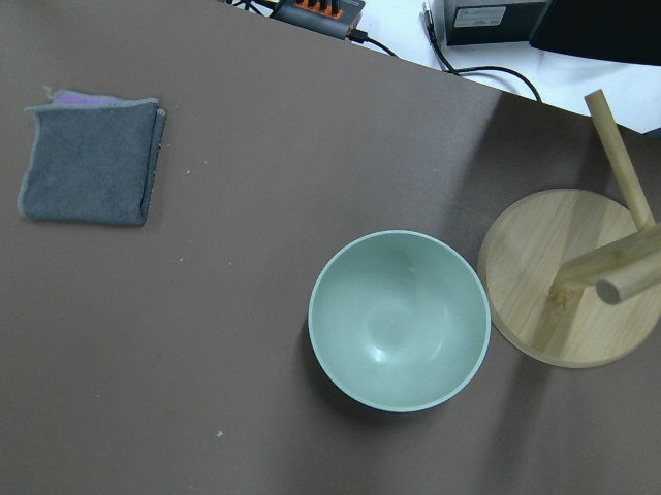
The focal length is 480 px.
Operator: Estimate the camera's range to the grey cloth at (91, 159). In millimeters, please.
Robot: 456 mm
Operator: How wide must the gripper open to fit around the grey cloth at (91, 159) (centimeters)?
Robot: 12.7 cm
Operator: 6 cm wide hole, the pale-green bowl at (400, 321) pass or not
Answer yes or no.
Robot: No
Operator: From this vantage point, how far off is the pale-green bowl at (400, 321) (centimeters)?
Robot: 40.3 cm
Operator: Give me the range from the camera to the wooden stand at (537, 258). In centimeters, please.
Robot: 39.9 cm
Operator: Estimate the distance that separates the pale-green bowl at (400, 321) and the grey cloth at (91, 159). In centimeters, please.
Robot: 32.7 cm
